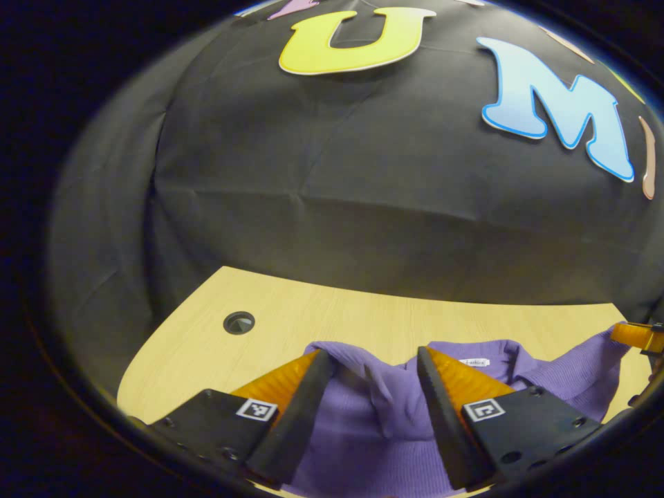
Any idea how far the point at <196, 193> is from the pale wooden tabletop at <348, 319>? -> ~45.0 centimetres
Is it the point at <222, 286> or the collar at <499, 353> that's farther from the camera? -> the point at <222, 286>
Of the point at <196, 193> and the pale wooden tabletop at <348, 319>, which one is farther from the camera? -> the point at <196, 193>
Kindly provide the distance between the collar at <499, 353> and the point at <209, 221>. -> ~64.5 centimetres
Between the point at <222, 286> and the point at <367, 106>, what's the distance? -> ~45.7 centimetres
please estimate depth for the point at <208, 357> -> ~26.0 centimetres
Could you estimate how much farther the point at <346, 266> is from the camera than the point at <418, 147>? -> ~13.9 centimetres
